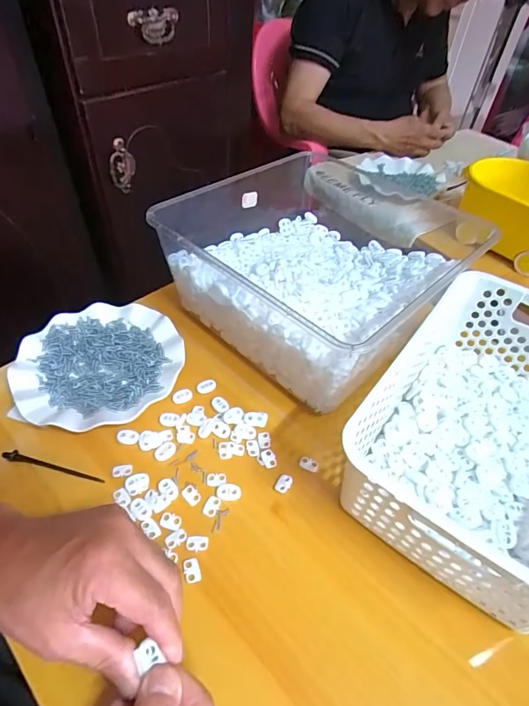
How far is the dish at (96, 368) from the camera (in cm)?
47.2
